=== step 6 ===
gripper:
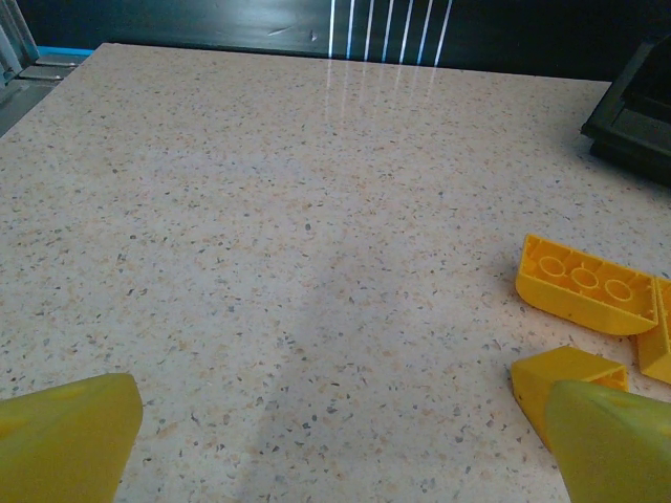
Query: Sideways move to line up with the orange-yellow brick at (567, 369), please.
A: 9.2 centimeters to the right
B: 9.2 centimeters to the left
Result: A
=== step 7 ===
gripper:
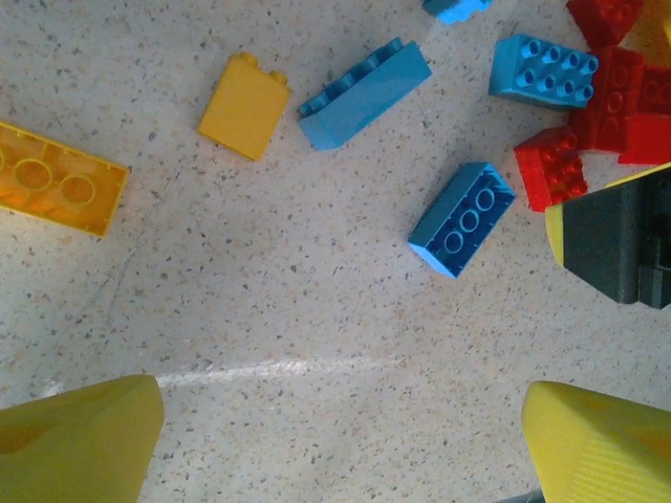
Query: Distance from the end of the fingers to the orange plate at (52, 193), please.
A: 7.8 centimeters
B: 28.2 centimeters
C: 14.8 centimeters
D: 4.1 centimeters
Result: C
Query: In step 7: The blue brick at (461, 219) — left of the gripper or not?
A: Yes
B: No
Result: B
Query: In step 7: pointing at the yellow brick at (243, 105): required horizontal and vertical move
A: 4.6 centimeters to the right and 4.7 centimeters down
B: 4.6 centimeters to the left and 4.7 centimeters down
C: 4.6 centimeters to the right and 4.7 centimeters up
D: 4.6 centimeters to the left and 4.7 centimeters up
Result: D
